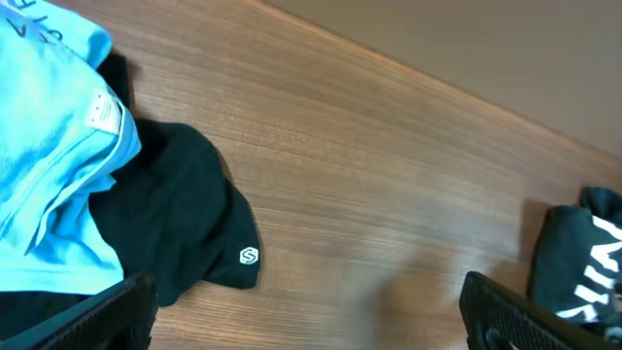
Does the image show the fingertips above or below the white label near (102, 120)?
Below.

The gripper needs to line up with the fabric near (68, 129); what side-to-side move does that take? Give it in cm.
Left: 17.0 cm.

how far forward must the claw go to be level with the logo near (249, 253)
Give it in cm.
17.8 cm.

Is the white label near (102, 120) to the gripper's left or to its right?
Left.

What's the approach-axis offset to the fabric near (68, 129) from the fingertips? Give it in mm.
139 mm.

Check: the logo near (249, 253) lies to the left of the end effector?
Yes.

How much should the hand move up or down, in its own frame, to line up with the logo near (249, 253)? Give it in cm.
Down: 13.6 cm.

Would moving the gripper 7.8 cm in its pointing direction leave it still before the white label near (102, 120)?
Yes.

